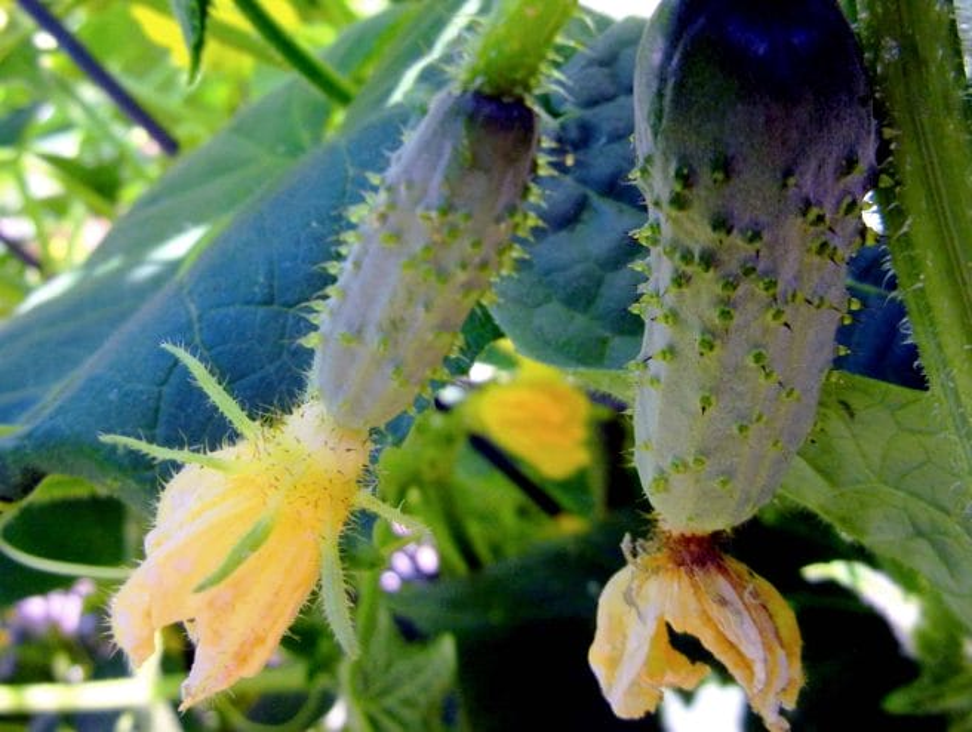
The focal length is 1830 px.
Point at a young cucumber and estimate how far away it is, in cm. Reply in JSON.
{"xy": [424, 254], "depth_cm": 20.5}
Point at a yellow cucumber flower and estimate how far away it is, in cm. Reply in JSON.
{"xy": [246, 540], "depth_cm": 19.5}
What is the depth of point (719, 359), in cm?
19.1
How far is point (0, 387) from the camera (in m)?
0.297
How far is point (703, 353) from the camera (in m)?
0.191
